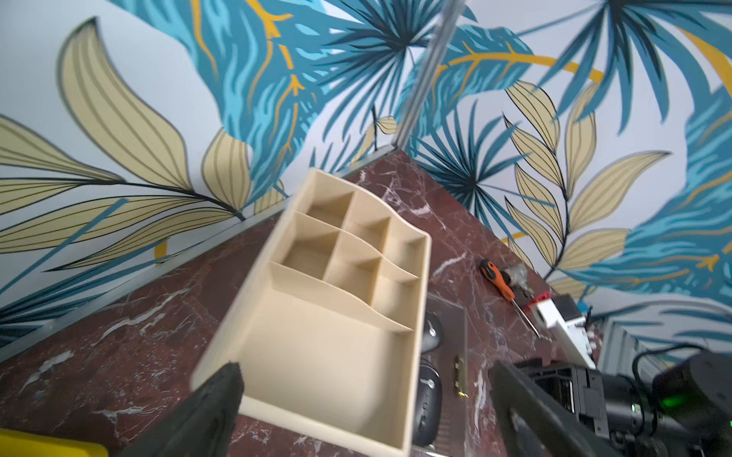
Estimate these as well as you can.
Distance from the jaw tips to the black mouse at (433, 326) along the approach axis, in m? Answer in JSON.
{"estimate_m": 0.228}
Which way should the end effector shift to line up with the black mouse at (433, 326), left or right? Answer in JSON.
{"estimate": "right"}
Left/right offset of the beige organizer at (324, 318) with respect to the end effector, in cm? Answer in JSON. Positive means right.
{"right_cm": -3.9}
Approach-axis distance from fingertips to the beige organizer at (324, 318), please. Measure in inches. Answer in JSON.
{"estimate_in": 4.7}
